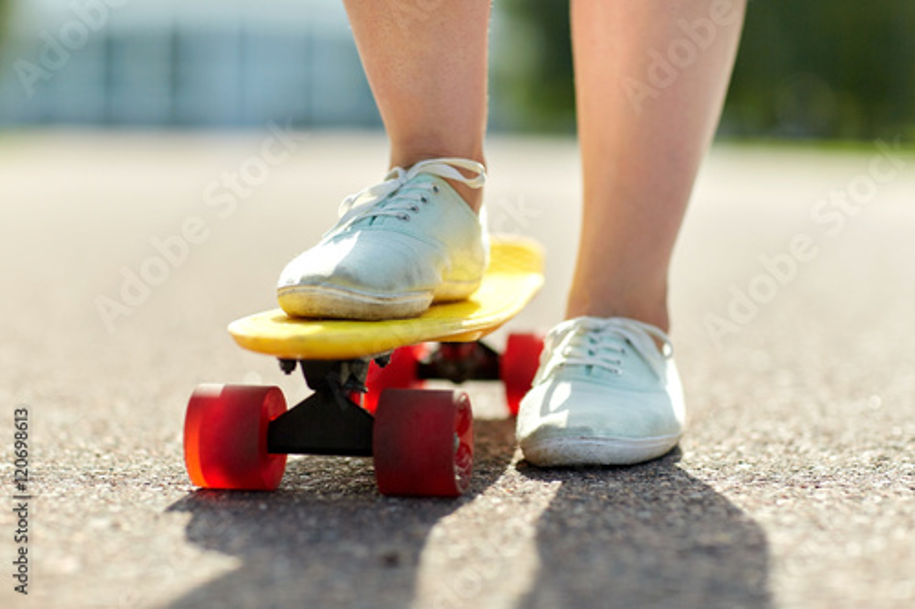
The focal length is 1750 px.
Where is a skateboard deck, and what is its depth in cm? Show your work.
Position in the image: (390, 335)
Edges: (244, 346), (540, 280)
Span in pixels = sqrt((540 - 244)^2 + (346 - 280)^2) = 303 px
Physical span: about 21.6 cm
Depth = focal length * physical span / span in pixels = 1750 * 21.6 / 303 = 124.8 cm
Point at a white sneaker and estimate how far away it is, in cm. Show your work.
Position in the image: (394, 249)
Edges: (284, 309), (484, 180)
Span in pixels = sqrt((484 - 284)^2 + (309 - 180)^2) = 238 px
Physical span: about 17.4 cm
Depth = focal length * physical span / span in pixels = 1750 * 17.4 / 238 = 127.9 cm
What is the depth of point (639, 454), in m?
1.317
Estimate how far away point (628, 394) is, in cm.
133.5
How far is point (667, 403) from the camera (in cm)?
135.9
